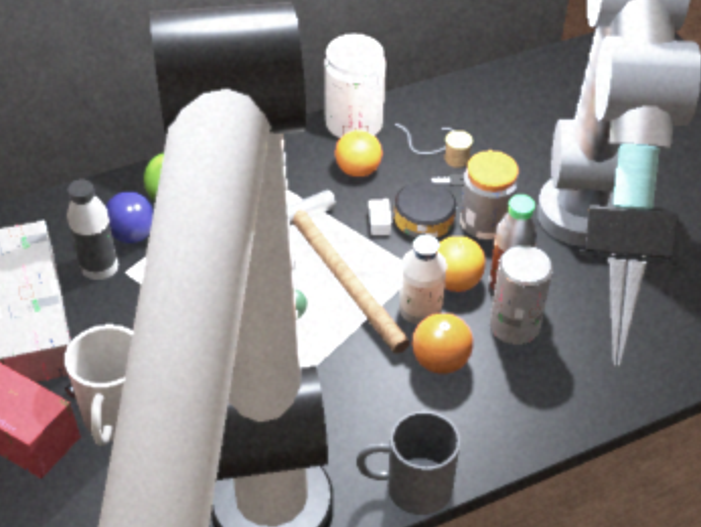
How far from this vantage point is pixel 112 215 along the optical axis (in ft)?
5.035

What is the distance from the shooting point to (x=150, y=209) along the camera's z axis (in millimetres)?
1554

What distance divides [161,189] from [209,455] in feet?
0.698

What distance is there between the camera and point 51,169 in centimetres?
196.3

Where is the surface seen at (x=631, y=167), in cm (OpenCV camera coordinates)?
(31.0, -10.6, 126.8)

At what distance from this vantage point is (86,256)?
1.502m

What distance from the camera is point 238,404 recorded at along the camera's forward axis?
1113 millimetres

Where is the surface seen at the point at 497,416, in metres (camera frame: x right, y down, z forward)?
(0.179, 0.186, 1.391)

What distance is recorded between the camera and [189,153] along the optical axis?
911 millimetres

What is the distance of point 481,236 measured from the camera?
1.581 m

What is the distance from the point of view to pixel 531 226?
4.686 feet

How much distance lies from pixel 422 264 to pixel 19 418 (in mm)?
502

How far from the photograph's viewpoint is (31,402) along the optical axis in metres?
1.314

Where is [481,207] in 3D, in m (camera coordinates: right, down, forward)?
(0.175, -0.074, 1.544)
